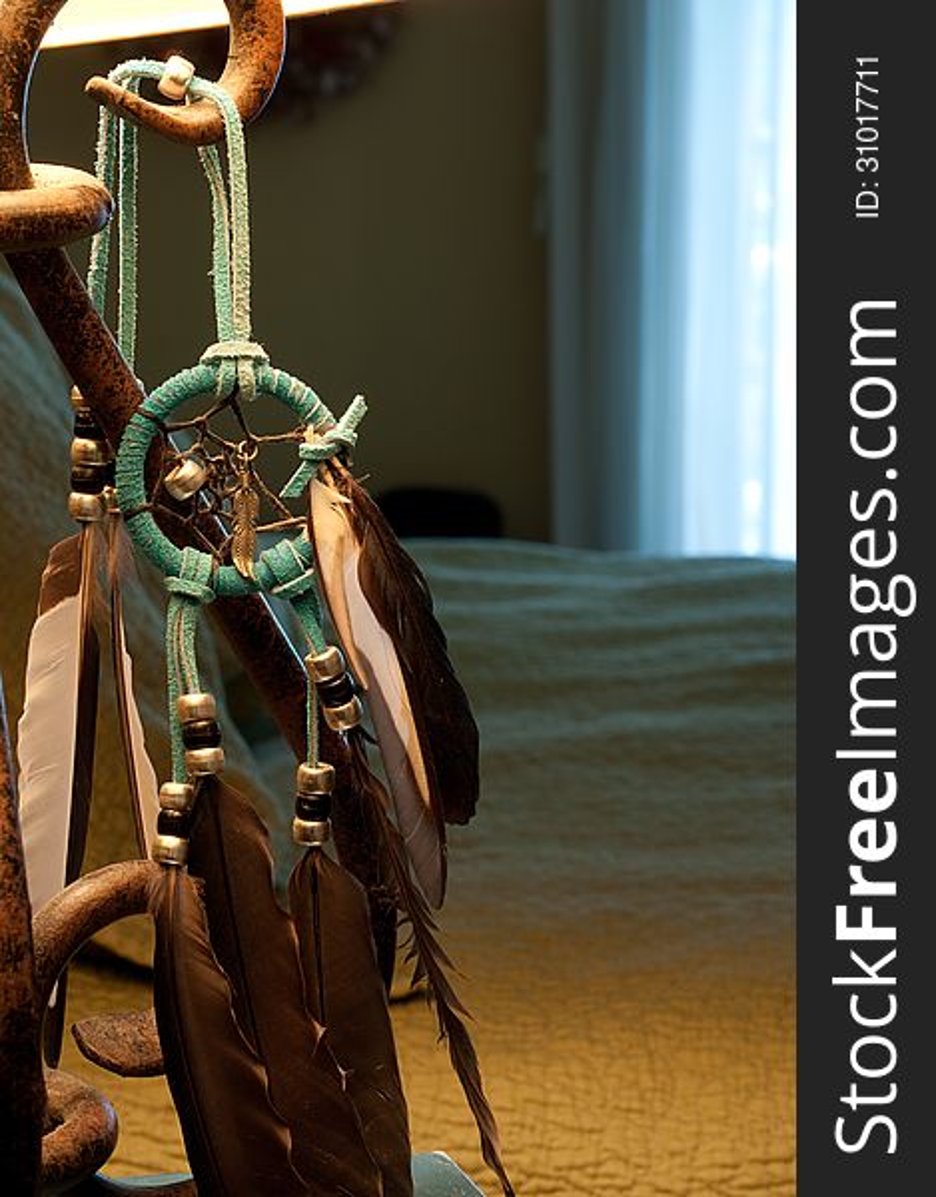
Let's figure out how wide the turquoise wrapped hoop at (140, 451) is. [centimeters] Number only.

5.5

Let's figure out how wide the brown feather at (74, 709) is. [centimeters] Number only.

1.8

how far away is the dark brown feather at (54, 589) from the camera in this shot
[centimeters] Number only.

64.3

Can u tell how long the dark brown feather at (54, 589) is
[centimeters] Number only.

13.5

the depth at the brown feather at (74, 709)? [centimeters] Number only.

64.4

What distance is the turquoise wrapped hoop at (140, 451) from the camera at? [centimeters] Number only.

60.2

